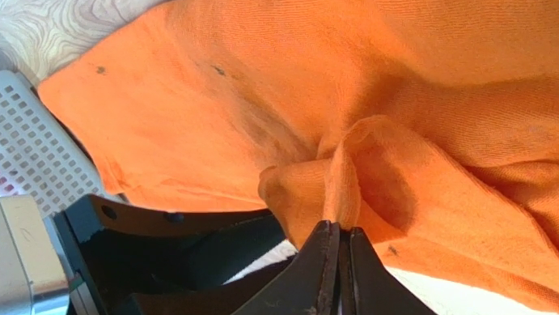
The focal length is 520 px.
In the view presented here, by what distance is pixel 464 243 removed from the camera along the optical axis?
0.18 meters

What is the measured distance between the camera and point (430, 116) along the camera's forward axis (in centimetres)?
15.7

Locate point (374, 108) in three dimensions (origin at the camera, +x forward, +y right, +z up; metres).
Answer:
(0.175, 0.033, 0.016)

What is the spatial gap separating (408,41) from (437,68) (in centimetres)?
1.2

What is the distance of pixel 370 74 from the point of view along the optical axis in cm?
16.0

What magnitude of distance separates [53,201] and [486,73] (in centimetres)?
58.3

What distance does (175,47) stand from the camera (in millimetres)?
267

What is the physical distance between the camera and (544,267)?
0.500 ft

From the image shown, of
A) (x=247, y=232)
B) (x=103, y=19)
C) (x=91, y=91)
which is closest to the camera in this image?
(x=247, y=232)

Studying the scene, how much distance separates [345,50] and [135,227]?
0.12m

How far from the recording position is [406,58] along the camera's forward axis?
0.472 ft

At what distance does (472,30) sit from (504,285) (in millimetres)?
113

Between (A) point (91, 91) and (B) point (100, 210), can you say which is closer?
(B) point (100, 210)

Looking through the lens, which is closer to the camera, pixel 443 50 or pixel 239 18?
pixel 443 50

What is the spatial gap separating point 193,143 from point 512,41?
0.856 ft

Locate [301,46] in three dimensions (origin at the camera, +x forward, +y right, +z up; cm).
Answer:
(16.4, 0.7, 3.4)

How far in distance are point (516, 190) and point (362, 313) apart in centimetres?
9.1

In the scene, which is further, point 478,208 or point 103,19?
point 103,19

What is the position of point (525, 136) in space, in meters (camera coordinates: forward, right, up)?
(0.132, 0.066, 0.006)

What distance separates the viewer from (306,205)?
0.23 meters

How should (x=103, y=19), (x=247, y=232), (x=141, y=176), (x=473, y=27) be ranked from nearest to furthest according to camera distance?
(x=473, y=27), (x=247, y=232), (x=103, y=19), (x=141, y=176)

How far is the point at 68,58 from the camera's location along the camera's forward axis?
45.6cm

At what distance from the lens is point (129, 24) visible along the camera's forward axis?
0.996ft
